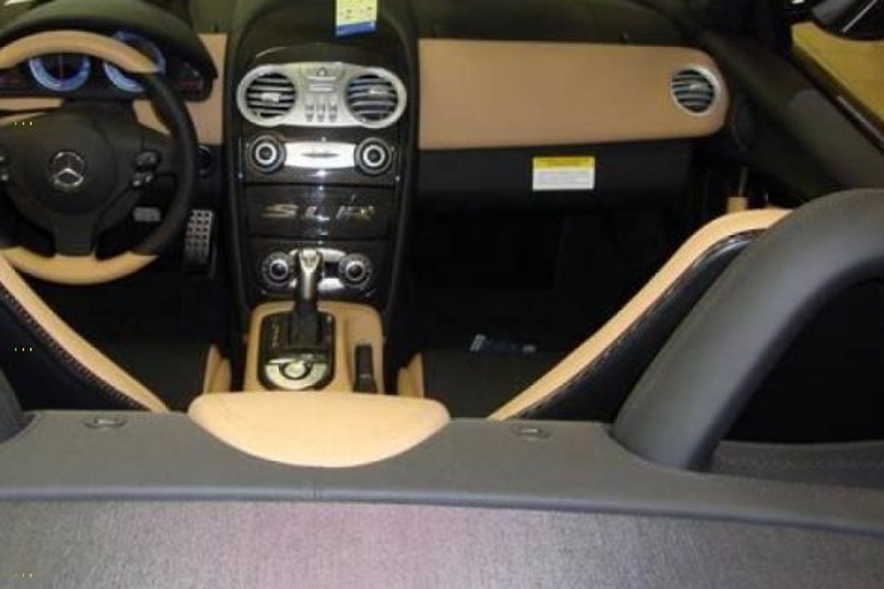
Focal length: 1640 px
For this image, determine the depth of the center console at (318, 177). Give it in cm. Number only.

249.5

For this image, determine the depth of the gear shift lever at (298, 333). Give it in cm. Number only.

229.3

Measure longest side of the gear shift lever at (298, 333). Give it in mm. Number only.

200

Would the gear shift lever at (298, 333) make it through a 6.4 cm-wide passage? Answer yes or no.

no

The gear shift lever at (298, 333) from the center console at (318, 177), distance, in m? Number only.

0.308

